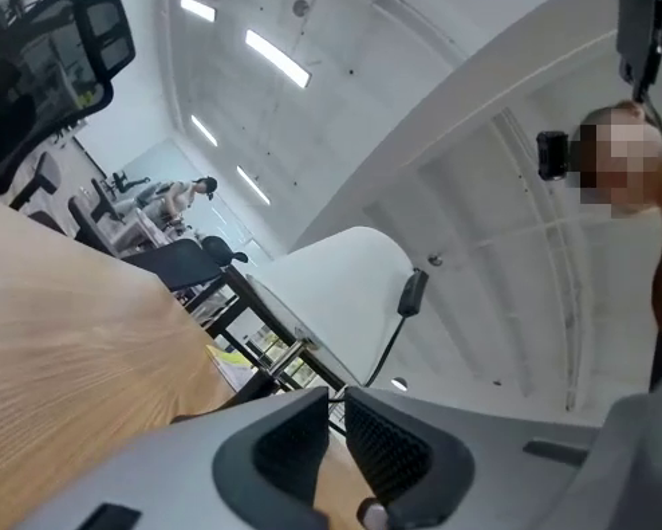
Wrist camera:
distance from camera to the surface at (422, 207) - 2866 mm.
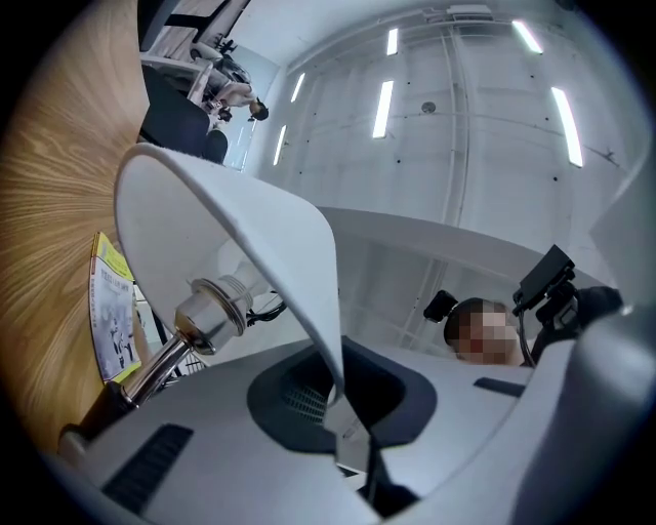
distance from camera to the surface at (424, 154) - 2049 mm.
